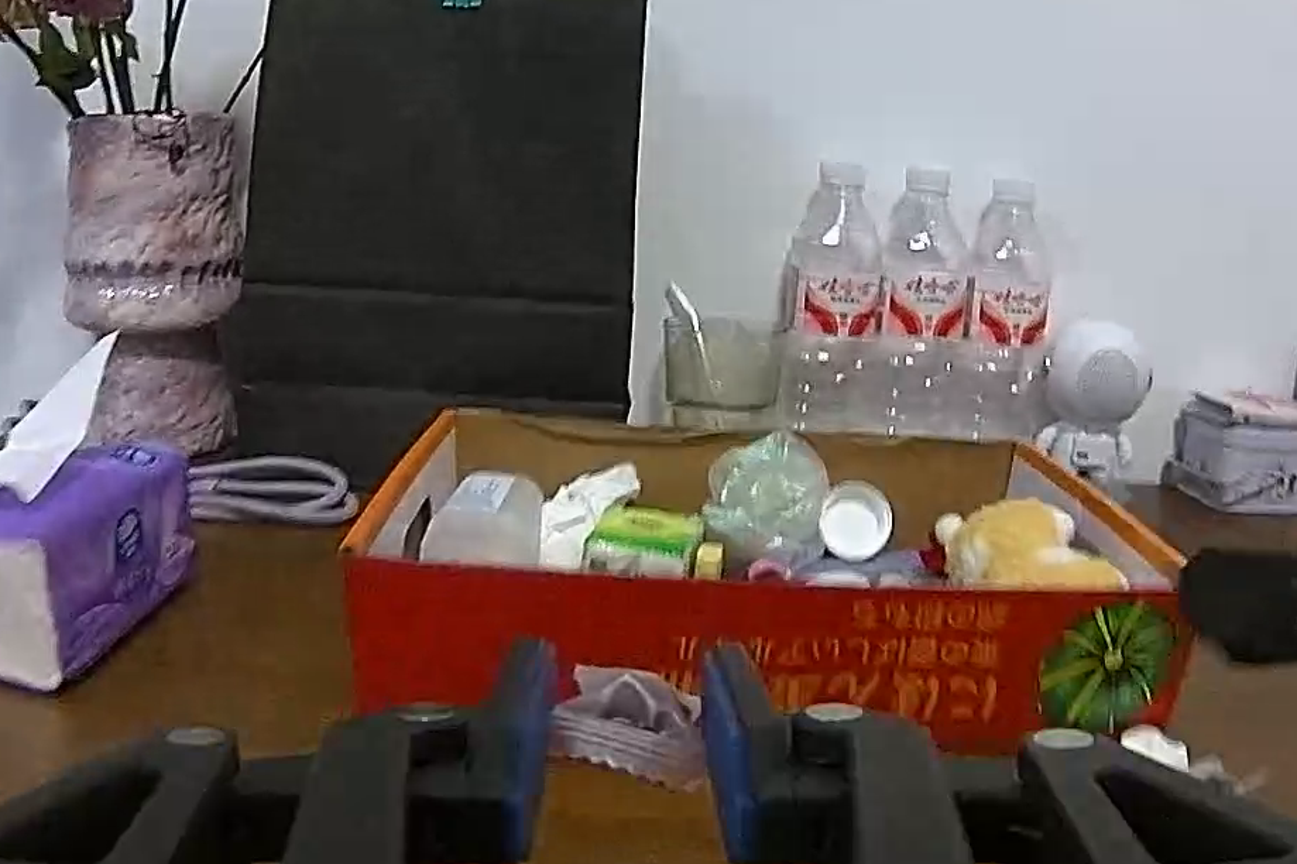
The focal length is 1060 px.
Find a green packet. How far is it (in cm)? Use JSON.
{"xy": [632, 542], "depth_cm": 49.3}
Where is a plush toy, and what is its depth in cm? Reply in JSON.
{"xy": [1008, 542], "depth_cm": 44.3}
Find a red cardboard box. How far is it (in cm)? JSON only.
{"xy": [985, 669], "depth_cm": 37.0}
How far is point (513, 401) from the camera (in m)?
0.666
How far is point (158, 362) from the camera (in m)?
0.674
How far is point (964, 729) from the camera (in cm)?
37.7
